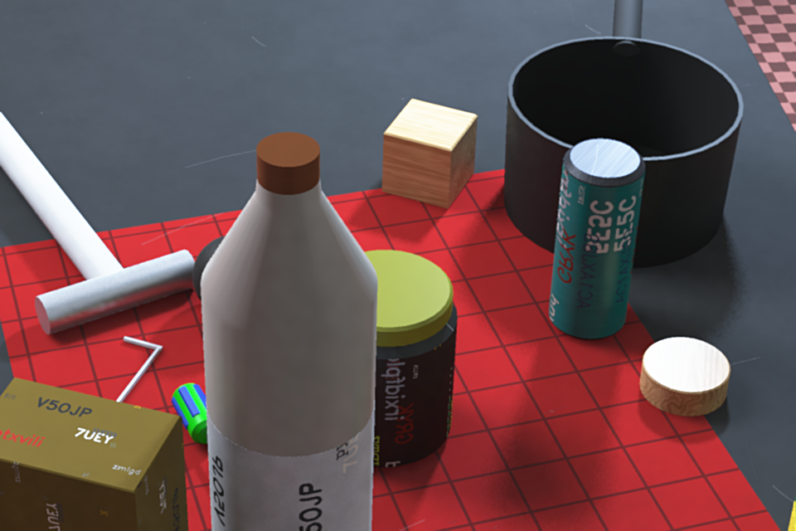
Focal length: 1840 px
The hex key at [144, 367] sits 1.21 m from the camera.
distance from the hammer at [85, 250] to the block at [429, 153] is roughly 0.26 m
The block at [429, 153] lies at roughly 1.35 m from the camera.
The z-distance from the camera to the can at [595, 238] is 1.20 m.
Measured point to point, point [707, 182] and the hex key at [144, 367] are 0.42 m apart.
